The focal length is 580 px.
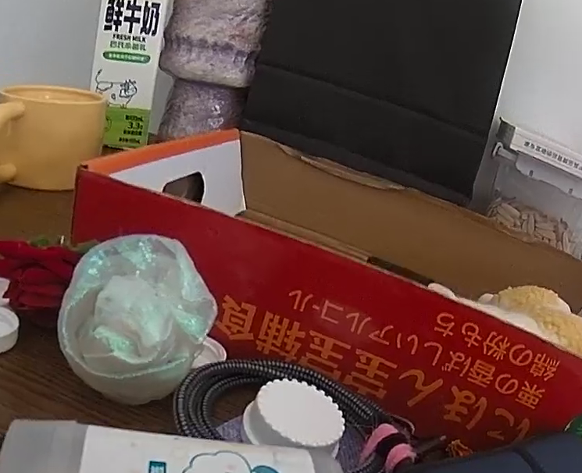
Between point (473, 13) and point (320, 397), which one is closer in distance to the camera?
point (320, 397)

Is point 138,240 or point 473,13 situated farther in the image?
point 473,13

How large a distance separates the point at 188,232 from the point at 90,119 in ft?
0.789

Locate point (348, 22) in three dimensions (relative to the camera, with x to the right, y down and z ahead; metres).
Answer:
(0.066, -0.225, 0.580)

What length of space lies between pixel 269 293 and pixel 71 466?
16.1cm

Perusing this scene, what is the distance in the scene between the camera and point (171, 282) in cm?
21.3

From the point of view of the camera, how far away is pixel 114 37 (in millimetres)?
591

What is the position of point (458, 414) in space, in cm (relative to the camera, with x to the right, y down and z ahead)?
(7.9, 7.6, 24.8)

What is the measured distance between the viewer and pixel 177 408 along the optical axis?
0.667 feet

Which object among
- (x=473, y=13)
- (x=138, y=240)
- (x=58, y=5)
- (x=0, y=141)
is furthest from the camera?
(x=58, y=5)

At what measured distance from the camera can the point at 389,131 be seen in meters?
0.587

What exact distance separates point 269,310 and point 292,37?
0.421 meters

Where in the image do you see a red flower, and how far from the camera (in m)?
[40,272], 0.240 m

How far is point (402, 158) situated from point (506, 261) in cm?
18.1

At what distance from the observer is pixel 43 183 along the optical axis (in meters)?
0.443

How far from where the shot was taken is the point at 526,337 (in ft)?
0.758

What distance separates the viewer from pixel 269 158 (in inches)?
18.82

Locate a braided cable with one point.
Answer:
(219, 389)

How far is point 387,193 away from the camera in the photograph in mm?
462

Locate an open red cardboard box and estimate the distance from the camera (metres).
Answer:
(407, 327), 0.244 metres

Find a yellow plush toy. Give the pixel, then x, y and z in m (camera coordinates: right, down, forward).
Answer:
[540, 319], at (0.143, 0.040, 0.307)
